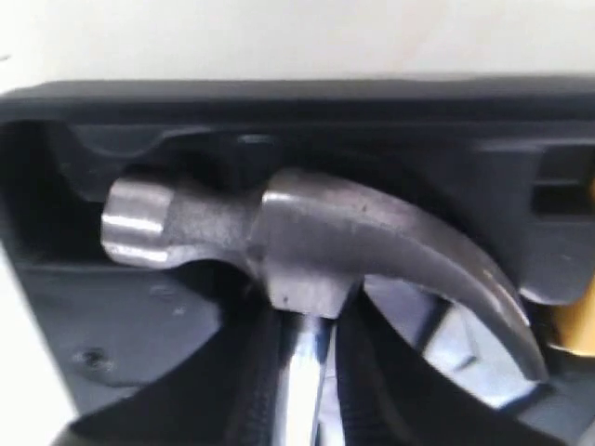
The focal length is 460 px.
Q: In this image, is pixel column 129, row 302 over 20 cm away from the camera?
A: no
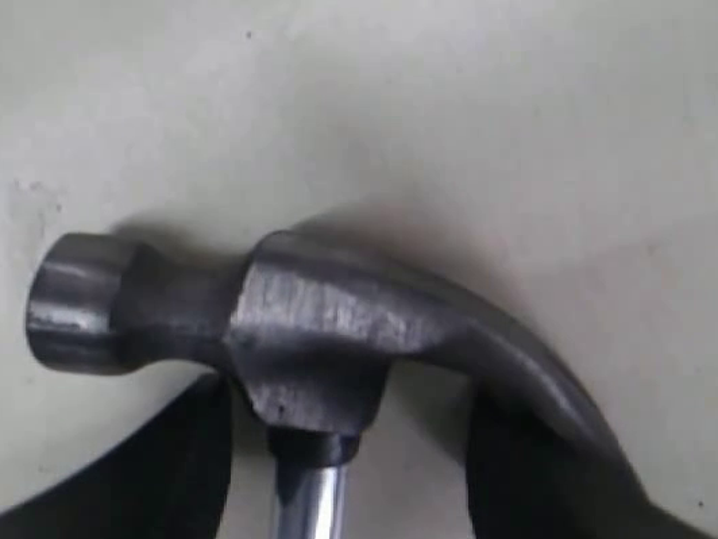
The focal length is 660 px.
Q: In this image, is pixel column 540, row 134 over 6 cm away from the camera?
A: yes
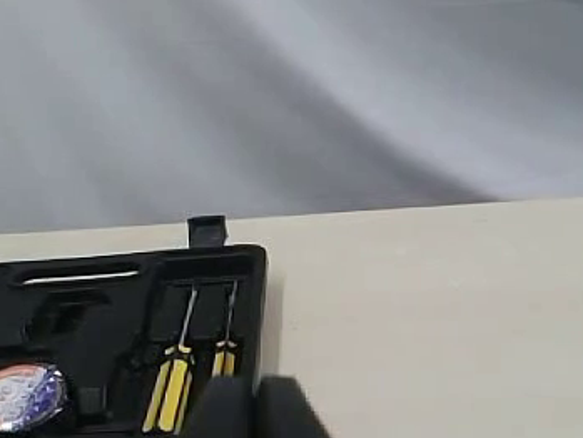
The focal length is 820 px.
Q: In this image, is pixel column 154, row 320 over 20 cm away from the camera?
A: yes
